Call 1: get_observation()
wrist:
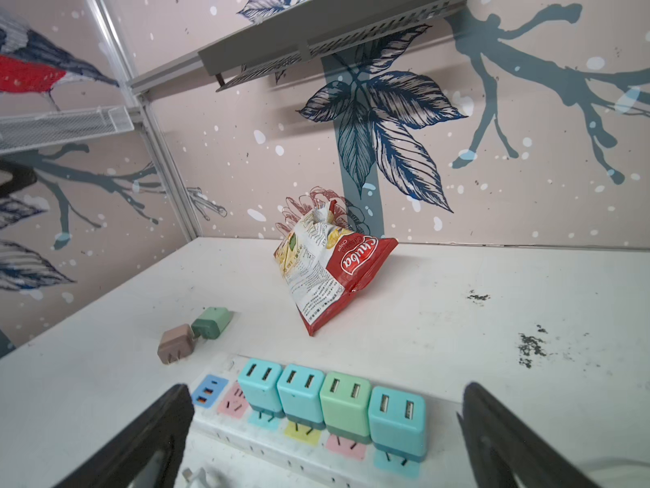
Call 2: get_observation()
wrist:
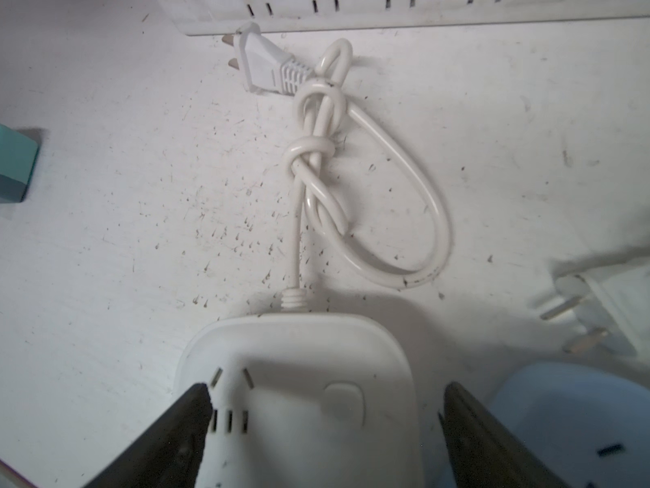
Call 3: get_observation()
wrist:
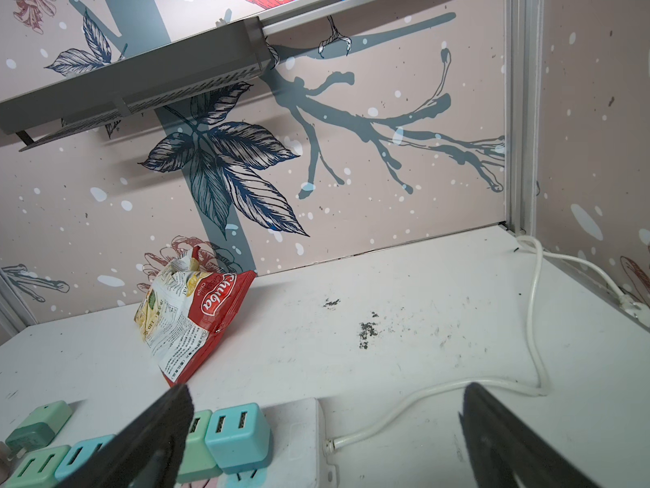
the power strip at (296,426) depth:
24.9 centimeters
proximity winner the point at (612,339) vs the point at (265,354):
the point at (612,339)
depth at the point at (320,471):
21.6 centimeters
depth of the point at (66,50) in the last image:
50.1 centimeters
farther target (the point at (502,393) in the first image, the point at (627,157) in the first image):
the point at (627,157) in the first image
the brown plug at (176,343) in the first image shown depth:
40.3 centimeters
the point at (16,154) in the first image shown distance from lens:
57.1 centimeters
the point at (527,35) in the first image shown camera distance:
38.9 centimeters
